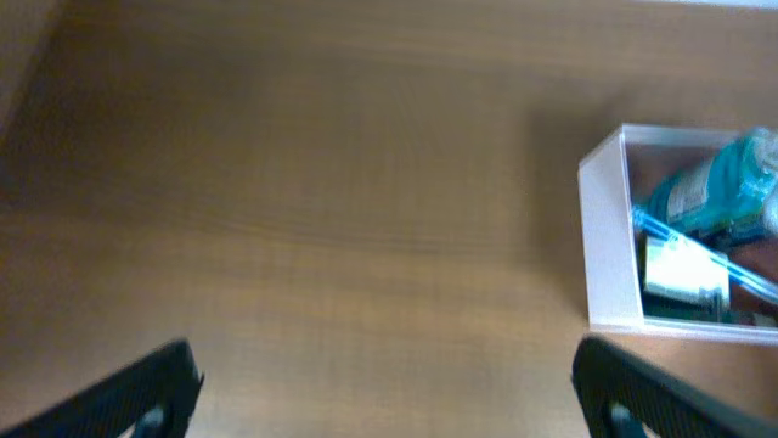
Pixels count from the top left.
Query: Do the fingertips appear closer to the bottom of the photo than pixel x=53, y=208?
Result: Yes.
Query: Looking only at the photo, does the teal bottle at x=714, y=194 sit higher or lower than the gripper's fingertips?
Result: Higher.
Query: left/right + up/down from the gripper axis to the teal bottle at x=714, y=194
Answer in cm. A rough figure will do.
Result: 30 centimeters to the right, 7 centimeters down.
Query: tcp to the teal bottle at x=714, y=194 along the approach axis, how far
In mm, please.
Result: 267 millimeters.
